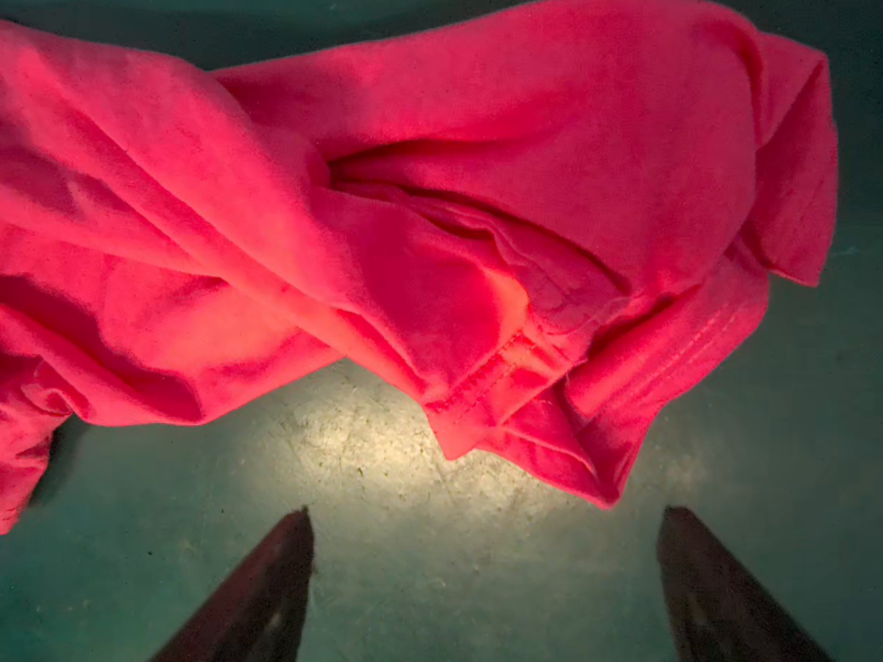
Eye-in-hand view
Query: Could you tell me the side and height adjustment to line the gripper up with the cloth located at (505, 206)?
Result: 0.012 m right; 0.039 m up
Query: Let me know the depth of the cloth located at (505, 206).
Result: approximately 0.150 m
